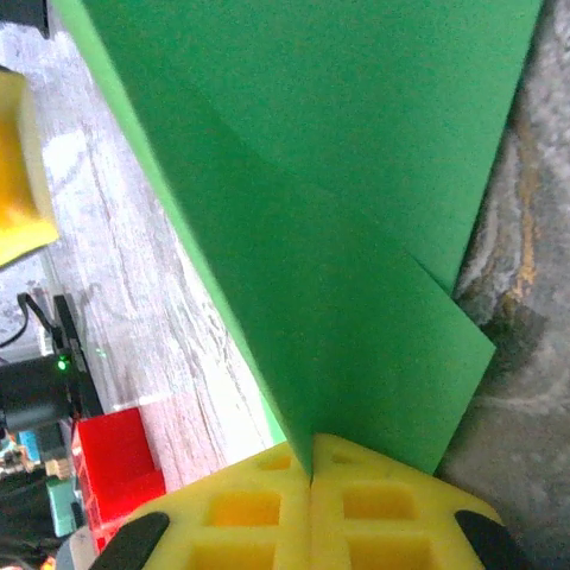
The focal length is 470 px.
Q: Within 3cm, is the end effector aimed at the thin bright green paper sheet seen at (315, 139)? Write 1 for yes and 0 for no.
A: 0
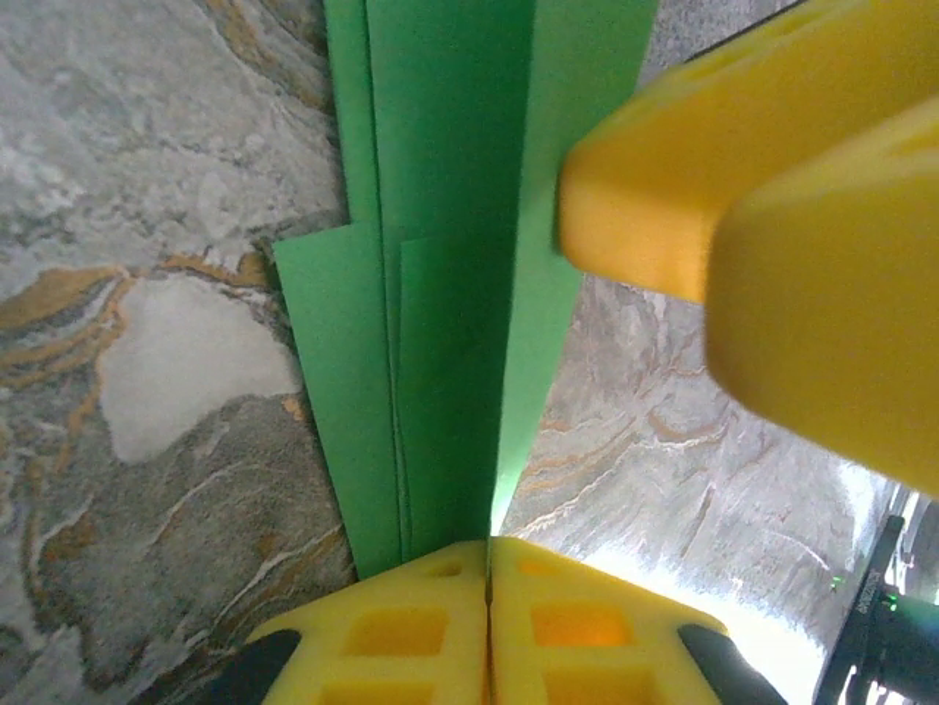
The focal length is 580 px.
Q: Within 4cm, is the end effector aimed at the thin bright green paper sheet seen at (464, 99)? Write 1 for yes and 0 for no.
A: 0
